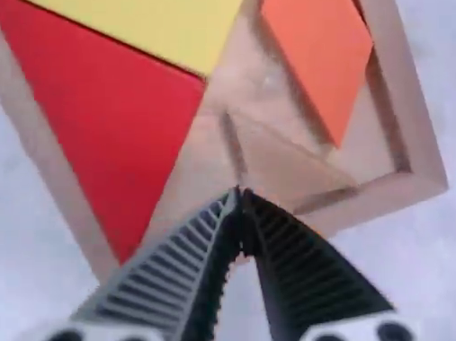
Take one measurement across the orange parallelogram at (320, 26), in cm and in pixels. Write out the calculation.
Actual size ≈ 2.5 cm
Edge pixels: (279, 46), (358, 9)
Apparent size = √((358 - 279)² + (46 - 9)²) = 87 px
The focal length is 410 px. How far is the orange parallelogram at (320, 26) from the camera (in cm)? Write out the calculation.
Distance = focal length · actual size / apparent size = 410 · 2.5 / 87 = 11.8 cm
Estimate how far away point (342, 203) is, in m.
0.132
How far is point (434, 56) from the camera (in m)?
0.125
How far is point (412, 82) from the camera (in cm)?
12.2
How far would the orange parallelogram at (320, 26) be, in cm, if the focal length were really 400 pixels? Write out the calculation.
Distance = focal length · actual size / apparent size = 400 · 2.5 / 87 = 11.5 cm
